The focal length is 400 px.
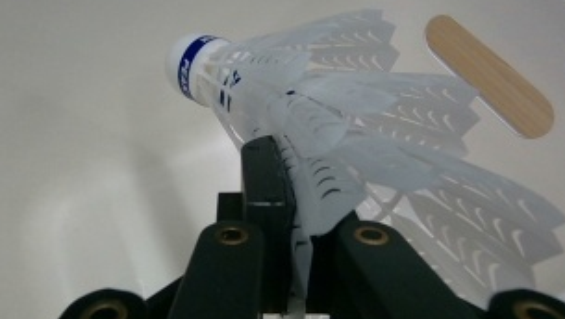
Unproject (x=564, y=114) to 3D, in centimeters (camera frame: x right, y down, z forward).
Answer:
(12.4, -2.0, 18.9)

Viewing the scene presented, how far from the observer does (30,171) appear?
208mm

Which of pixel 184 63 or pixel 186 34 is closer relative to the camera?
pixel 184 63

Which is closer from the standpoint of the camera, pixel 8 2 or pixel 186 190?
pixel 8 2

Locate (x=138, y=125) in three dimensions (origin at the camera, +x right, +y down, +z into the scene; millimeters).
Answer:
(-88, -21, 238)

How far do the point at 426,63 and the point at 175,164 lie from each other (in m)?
0.17

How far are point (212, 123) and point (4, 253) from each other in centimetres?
14.2

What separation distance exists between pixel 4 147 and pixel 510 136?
255 millimetres

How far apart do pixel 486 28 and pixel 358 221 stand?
17.4 cm

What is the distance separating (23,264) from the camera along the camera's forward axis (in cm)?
19.7

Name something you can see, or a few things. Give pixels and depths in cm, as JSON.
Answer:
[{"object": "shuttlecock", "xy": [288, 95], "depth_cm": 10.3}]

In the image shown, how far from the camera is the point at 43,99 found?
190 millimetres

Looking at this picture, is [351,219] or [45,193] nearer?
[351,219]

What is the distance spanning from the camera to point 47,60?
177 millimetres

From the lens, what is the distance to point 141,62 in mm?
207

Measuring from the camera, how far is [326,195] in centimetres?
8.2

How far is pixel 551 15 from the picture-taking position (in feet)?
0.59

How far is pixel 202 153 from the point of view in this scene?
0.895 feet
